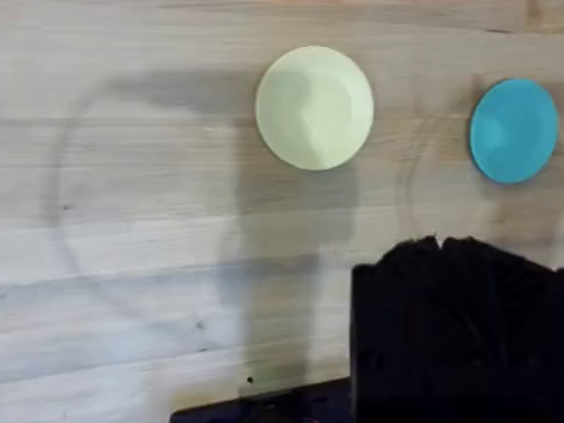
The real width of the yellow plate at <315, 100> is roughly 11.3 centimetres.
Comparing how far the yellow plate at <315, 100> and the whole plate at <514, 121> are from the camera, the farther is the whole plate.
